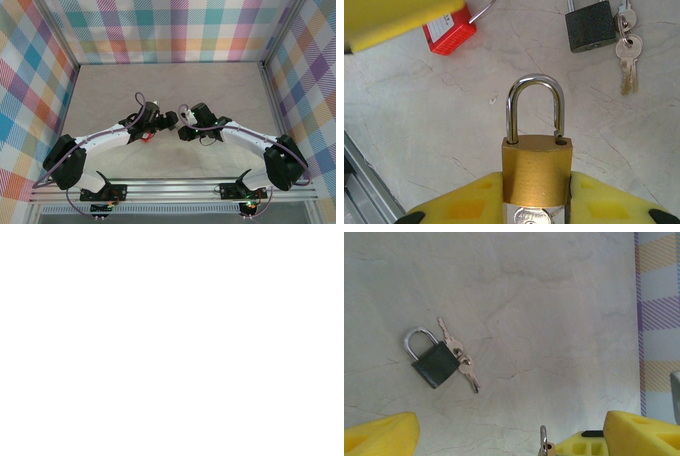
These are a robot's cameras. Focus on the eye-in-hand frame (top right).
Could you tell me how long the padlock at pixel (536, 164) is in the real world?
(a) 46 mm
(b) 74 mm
a
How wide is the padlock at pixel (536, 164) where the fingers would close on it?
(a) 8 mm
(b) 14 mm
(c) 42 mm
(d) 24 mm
d
